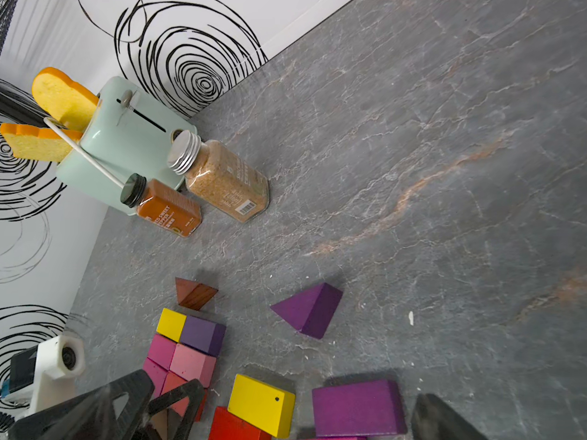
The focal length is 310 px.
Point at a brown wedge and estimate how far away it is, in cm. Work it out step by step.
Location: (194, 292)
Edge pixels: (176, 290), (210, 299)
Span in the image = sqrt((210 - 176)^2 + (299 - 290)^2) = 35 px
Actual span: about 4.2 cm
Depth = focal length * actual span / span in the image = 310 * 4.2 / 35 = 37.2 cm
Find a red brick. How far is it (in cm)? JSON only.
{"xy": [239, 439], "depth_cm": 25.9}
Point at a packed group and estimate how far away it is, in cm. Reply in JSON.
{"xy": [186, 350], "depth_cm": 35.4}
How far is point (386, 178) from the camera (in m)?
0.274
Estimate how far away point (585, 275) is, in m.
0.166
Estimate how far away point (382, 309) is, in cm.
23.4
